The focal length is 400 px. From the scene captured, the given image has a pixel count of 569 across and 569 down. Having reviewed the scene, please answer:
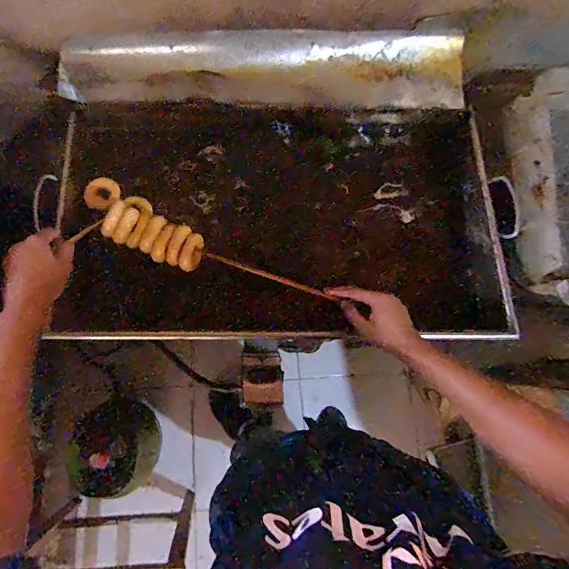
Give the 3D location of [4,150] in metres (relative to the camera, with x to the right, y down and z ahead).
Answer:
(-0.533, -0.254, 0.668)

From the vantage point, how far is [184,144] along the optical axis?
851 millimetres

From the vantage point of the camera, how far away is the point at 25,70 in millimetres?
660

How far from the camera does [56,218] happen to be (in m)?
0.720

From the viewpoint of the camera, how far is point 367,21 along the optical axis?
0.787m

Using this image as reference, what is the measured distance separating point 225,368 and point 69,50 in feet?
2.500

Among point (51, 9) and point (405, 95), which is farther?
point (405, 95)

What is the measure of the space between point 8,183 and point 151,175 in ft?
0.943

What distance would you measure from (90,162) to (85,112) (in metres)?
0.104

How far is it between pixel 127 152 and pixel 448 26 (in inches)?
28.35

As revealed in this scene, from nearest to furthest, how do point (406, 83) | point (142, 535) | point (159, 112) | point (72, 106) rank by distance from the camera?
point (72, 106), point (159, 112), point (406, 83), point (142, 535)

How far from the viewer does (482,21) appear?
31.02 inches

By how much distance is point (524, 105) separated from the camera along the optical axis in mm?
903

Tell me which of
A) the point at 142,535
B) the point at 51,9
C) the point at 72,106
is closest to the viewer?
the point at 51,9

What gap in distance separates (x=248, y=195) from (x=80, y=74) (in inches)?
17.16

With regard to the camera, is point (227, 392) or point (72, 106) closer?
point (72, 106)

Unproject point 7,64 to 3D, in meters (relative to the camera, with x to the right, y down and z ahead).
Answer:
(-0.518, -0.412, 0.636)

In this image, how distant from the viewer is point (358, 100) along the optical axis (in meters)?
0.913

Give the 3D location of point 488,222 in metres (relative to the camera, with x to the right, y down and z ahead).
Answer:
(0.386, -0.130, 0.850)

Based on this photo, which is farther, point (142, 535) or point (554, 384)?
point (142, 535)

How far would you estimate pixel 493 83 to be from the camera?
0.912 metres

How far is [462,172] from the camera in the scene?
87.6cm

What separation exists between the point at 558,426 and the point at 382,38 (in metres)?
0.830
